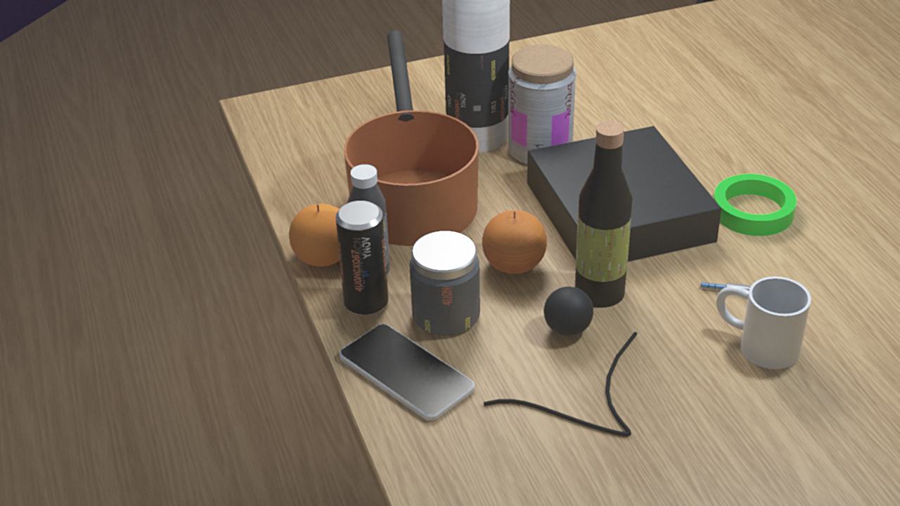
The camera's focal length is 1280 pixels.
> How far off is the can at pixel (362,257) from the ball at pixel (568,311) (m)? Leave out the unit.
0.24
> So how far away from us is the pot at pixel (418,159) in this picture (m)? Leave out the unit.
1.72
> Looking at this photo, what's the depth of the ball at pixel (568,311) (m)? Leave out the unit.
1.43
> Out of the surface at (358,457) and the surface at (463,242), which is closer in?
surface at (463,242)
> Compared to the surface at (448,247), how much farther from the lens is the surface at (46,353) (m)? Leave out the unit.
1.35
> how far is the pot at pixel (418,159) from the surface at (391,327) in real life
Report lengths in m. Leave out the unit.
0.32
